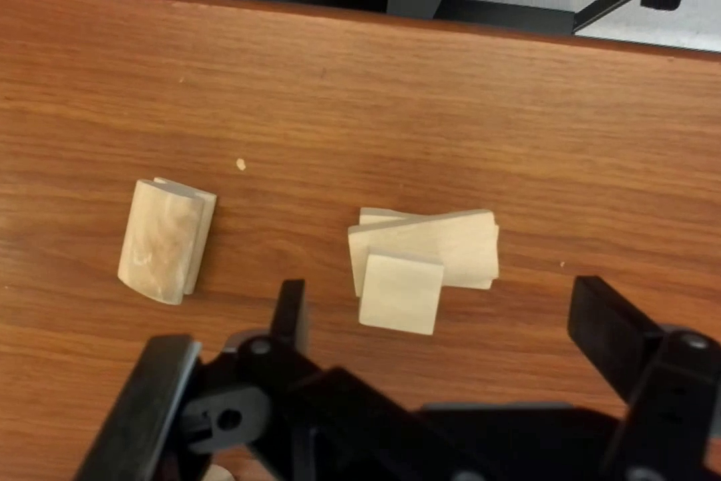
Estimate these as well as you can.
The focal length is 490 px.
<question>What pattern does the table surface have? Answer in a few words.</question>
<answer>Brown wood grain</answer>
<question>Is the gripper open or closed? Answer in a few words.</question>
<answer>It is open</answer>
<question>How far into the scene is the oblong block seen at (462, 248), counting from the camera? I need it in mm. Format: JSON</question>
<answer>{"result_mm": 221}</answer>
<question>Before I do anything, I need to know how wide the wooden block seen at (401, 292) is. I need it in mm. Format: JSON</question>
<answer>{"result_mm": 34}</answer>
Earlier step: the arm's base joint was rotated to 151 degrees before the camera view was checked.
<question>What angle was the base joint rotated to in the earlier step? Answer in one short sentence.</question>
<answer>The base joint was rotated to 151 degrees.</answer>
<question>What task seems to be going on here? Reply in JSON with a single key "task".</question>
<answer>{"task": "picking up or stacking wooden blocks"}</answer>
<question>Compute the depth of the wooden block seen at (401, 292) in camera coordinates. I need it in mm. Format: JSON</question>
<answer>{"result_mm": 217}</answer>
